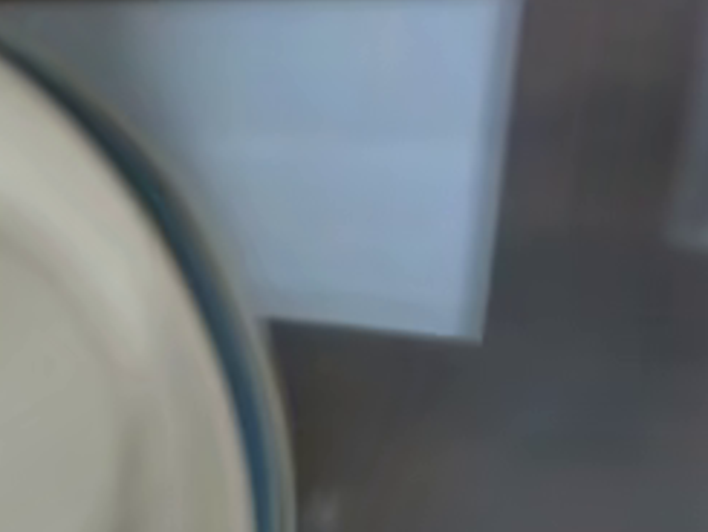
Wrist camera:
What is the Euclidean distance between pixel 538,33 and pixel 345,102? (in cm) No need to be exact. Leave out the unit.
Answer:
4
Please compute the straight-line distance between pixel 524,73 and pixel 36,224. (in cm) No need to be exact. Leave out the unit.
Answer:
11
Can you tell how far pixel 648,148 is from the camera? (in cm) No need to be exact. Leave out the unit.
Answer:
21
From the camera, how far is pixel 59,319? (in cm) No need to be exact. Leave out the unit.
Answer:
21
Distance of pixel 538,33 from the lens? (in cm) No need to be exact. Leave out the unit.
Answer:
21
